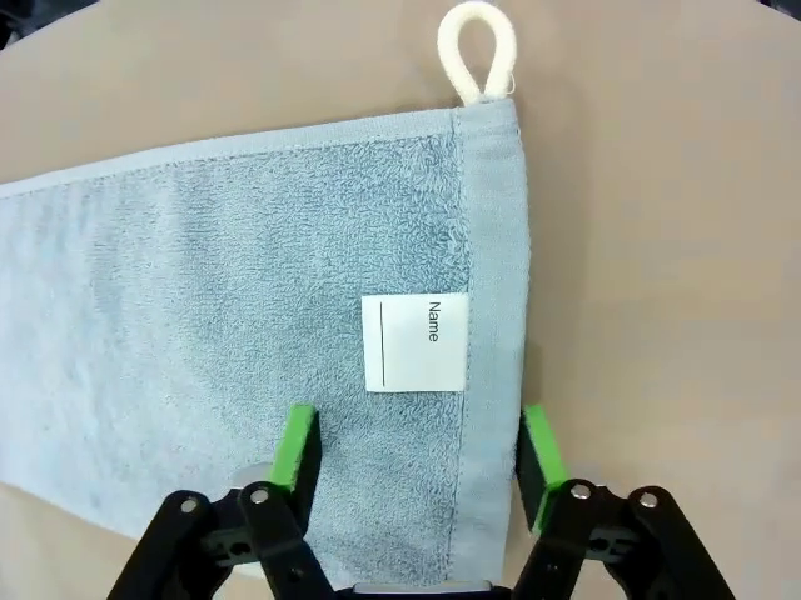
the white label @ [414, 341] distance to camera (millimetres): 141
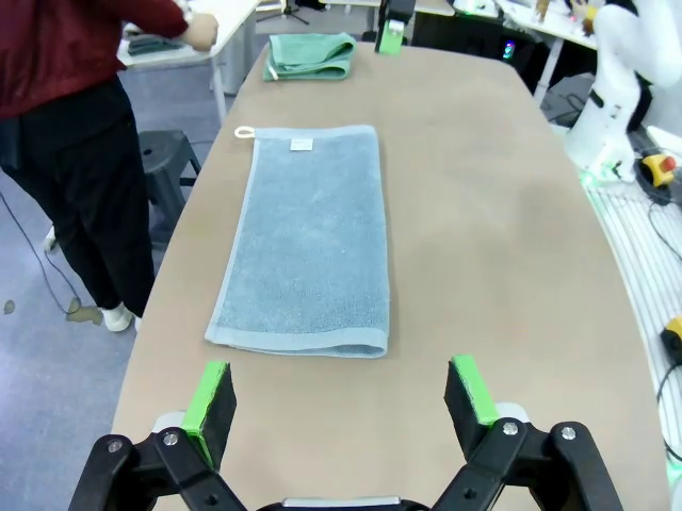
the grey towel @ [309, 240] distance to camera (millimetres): 447
